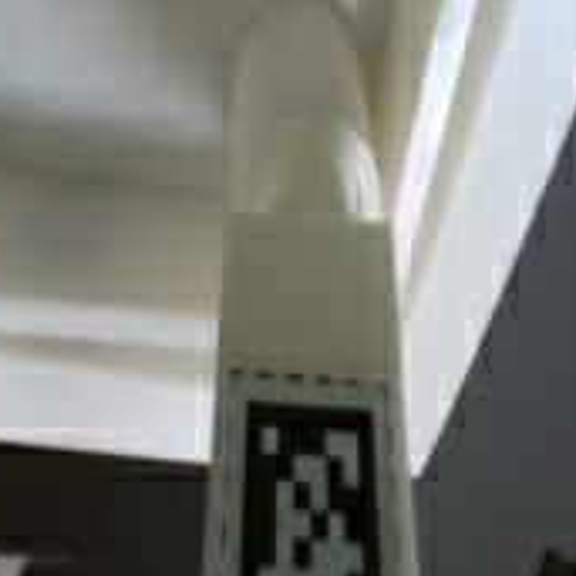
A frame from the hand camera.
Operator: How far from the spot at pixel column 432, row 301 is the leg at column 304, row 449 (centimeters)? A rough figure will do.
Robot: Around 6 centimeters
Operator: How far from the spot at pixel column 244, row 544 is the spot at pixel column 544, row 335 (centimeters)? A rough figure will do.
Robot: Around 14 centimeters
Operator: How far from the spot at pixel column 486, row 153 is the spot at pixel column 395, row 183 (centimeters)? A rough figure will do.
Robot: Around 2 centimeters
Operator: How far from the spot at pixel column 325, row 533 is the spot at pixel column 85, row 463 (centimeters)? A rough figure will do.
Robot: Around 14 centimeters
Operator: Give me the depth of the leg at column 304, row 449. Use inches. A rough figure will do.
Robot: Around 3 inches
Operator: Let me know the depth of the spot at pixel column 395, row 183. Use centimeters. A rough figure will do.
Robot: Around 12 centimeters
